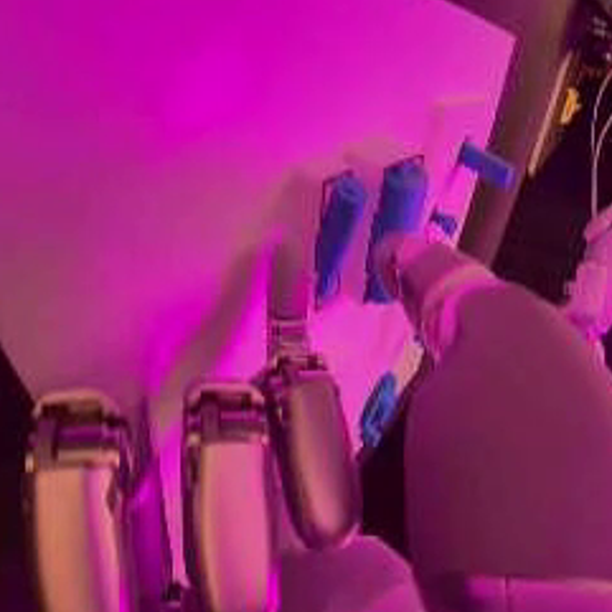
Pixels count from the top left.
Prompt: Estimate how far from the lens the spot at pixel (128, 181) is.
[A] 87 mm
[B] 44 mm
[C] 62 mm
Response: [A] 87 mm

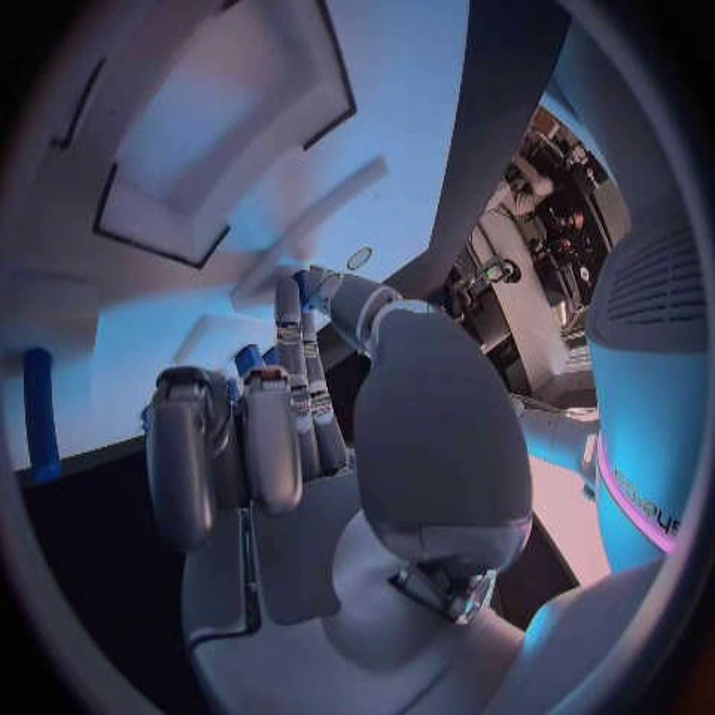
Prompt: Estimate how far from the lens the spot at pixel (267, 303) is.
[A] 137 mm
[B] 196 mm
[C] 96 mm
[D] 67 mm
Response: [A] 137 mm

